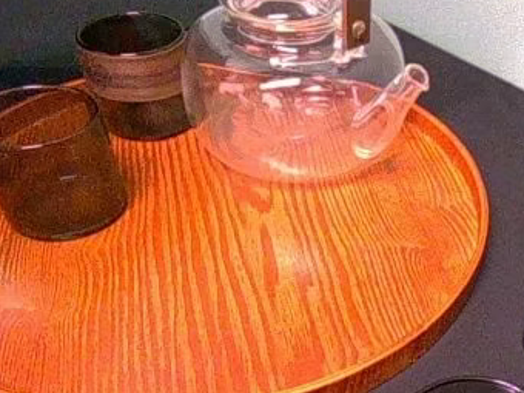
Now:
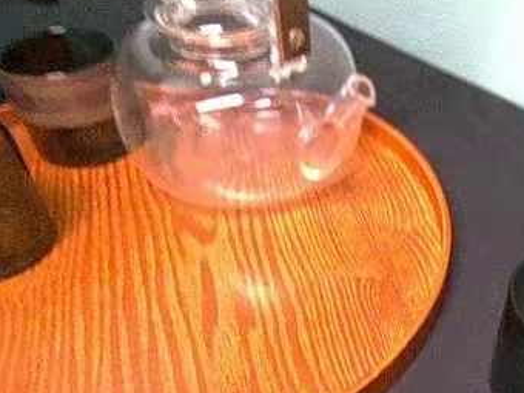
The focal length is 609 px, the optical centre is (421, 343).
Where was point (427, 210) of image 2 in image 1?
[464, 190]
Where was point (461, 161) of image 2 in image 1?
[494, 148]
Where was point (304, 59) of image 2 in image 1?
[362, 48]
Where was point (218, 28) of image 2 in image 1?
[283, 16]
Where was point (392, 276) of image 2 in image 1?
[434, 247]
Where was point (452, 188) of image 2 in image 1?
[486, 173]
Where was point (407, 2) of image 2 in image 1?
[444, 1]
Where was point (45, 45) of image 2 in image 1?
[120, 26]
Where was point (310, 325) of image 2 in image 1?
[362, 287]
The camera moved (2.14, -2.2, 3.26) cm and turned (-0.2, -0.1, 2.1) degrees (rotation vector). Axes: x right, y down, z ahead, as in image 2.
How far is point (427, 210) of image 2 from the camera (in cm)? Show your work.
Match in image 1: (464, 190)
Lens distortion: small
Corrected for the turn = (464, 190) rotated by (0.2, 0.1, -2.1) degrees = (459, 186)
Shift in x = 459 - 427 = 32 px
Pixels from centre = 459 - 421 = 38 px
Depth = (focal length · move right - pixels from centre · move ahead) / shift = (609 · 2.14 - 38 · 3.26) / 32 = (1303.26 - 123.88) / 32 = 1179.38 / 32 = 36.9 cm
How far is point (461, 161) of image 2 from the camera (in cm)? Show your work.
Match in image 1: (494, 148)
Lens distortion: small
Corrected for the turn = (494, 148) rotated by (0.2, 0.1, -2.1) degrees = (488, 143)
Shift in x = 488 - 461 = 27 px
Pixels from centre = 488 - 421 = 67 px
Depth = (focal length · move right - pixels from centre · move ahead) / shift = (609 · 2.14 - 67 · 3.26) / 27 = (1303.26 - 218.42) / 27 = 1084.84 / 27 = 40.2 cm
